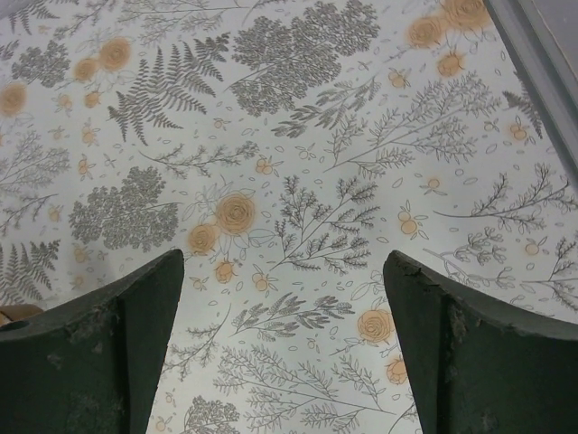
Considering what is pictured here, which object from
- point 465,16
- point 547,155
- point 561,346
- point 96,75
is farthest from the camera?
point 96,75

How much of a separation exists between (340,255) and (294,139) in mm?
115

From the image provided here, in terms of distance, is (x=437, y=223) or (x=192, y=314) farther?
(x=192, y=314)

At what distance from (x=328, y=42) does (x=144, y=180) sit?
0.23 m

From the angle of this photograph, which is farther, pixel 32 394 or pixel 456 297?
pixel 456 297

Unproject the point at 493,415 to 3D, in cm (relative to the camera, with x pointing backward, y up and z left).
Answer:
(-7.5, -4.2, -4.4)

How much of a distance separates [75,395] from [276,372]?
257 millimetres

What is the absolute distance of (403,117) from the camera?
1.026 feet

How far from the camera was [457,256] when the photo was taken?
28.8 cm

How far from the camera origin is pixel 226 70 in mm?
360

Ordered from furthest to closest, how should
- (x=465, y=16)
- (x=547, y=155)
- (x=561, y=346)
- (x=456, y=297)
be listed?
1. (x=465, y=16)
2. (x=547, y=155)
3. (x=456, y=297)
4. (x=561, y=346)

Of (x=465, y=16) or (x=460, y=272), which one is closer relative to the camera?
(x=460, y=272)

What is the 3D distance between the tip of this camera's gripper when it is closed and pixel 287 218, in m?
0.18

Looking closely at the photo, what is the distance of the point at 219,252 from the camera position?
0.34m

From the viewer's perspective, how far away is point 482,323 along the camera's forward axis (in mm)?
77

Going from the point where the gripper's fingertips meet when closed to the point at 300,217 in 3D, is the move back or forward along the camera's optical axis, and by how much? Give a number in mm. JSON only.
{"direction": "forward", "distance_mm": 173}

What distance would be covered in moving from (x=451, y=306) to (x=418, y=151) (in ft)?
0.79

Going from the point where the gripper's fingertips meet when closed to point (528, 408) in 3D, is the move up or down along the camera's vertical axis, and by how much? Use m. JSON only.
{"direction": "down", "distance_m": 0.018}

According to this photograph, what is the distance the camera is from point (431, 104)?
308 mm

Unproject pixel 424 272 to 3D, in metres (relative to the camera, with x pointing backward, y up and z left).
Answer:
(-0.116, -0.018, -0.045)

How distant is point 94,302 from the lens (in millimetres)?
93

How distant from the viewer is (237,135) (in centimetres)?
34.8

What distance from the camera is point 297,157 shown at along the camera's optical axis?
330 millimetres

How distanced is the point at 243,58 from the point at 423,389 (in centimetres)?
33.9

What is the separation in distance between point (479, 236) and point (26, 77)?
523 mm

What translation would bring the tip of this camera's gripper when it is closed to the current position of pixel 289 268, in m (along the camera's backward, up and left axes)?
(-0.170, -0.027, -0.004)

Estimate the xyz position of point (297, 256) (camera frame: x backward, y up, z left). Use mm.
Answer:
(-319, -34, -9)
